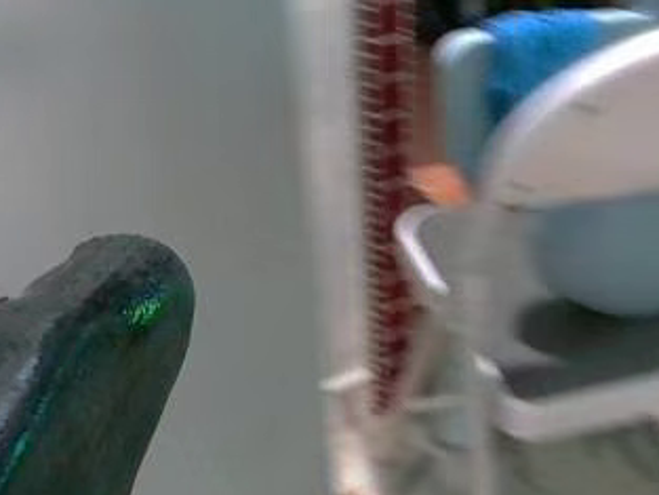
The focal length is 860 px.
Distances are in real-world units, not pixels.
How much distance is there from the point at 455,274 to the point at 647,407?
9.41 inches

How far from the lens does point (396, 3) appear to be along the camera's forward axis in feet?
3.44

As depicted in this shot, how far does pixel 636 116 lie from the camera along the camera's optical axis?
2.101 feet

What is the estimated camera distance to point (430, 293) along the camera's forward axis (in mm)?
935

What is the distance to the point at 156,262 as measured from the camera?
9.4cm

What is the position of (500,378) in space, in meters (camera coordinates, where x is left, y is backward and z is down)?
(-0.167, -0.817, 0.128)

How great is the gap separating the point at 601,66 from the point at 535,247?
25.5 centimetres

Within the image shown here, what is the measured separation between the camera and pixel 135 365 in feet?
0.28

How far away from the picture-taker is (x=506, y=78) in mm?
984

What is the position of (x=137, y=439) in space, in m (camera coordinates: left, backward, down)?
(0.020, -0.088, 0.020)

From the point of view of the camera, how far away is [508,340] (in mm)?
854

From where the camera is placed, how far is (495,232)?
763 mm

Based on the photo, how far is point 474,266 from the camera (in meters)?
0.78

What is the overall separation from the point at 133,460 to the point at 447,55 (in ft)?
3.07

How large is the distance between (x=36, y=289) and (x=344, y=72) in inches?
40.43

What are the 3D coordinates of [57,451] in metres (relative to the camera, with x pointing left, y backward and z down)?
(0.022, -0.069, 0.016)
